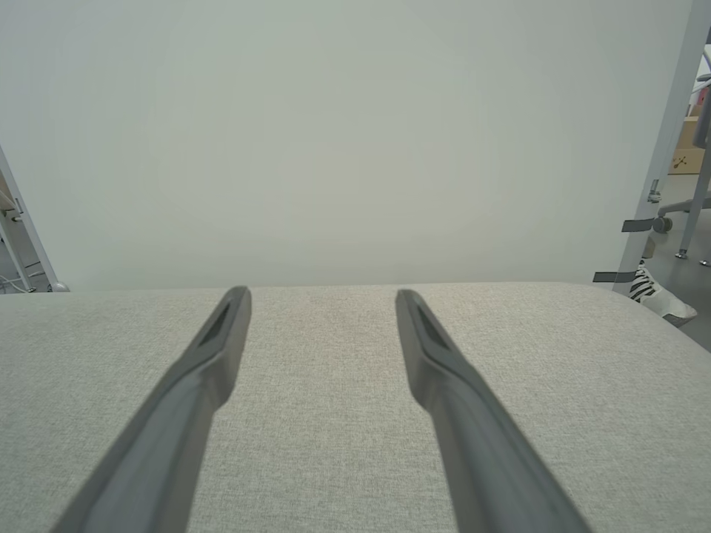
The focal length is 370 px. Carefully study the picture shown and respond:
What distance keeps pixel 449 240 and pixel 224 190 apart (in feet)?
1.367

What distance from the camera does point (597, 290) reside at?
20.23 inches

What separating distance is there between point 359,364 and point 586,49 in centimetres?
51.9

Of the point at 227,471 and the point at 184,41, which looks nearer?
the point at 227,471

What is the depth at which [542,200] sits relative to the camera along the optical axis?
615 mm

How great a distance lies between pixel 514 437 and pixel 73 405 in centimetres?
36.2

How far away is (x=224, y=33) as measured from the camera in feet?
1.730

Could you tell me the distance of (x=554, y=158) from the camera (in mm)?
583

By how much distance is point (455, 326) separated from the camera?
1.313 feet

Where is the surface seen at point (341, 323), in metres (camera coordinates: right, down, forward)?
(-0.017, 0.064, 0.404)

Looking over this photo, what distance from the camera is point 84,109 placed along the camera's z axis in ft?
1.951

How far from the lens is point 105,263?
74.9cm

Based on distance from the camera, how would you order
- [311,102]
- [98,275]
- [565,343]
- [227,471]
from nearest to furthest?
[227,471] → [565,343] → [311,102] → [98,275]

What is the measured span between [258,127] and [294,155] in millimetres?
74

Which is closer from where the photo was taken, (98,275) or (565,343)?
(565,343)

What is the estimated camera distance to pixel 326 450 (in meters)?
0.259

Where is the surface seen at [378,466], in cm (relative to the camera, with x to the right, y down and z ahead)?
(1.5, 13.6, 24.9)

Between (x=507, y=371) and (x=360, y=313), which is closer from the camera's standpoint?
(x=507, y=371)

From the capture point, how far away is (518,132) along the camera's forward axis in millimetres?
568

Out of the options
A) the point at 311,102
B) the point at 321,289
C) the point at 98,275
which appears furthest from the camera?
the point at 98,275

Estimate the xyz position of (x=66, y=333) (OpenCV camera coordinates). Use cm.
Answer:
(-34.1, 8.0, 38.5)

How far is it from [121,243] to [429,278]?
64.3 cm

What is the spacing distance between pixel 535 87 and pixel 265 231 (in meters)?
0.485
